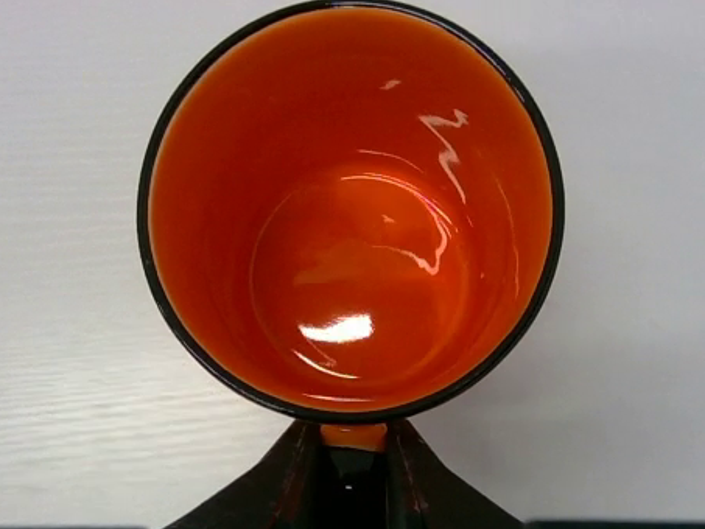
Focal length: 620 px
What's the grasp width for the orange cup at (350, 190)? About 8.7 cm.
